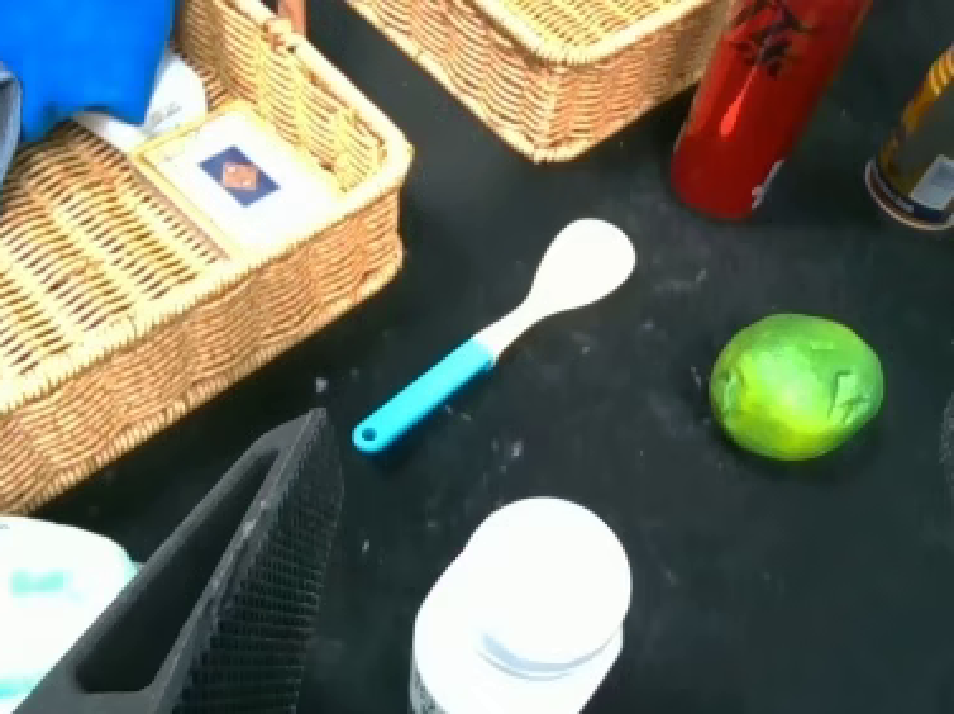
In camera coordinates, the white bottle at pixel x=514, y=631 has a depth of 18.3 cm.
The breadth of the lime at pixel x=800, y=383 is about 7.1 cm.
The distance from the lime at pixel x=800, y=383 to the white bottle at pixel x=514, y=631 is 21.1 cm.
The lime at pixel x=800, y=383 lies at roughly 34.8 cm from the camera.
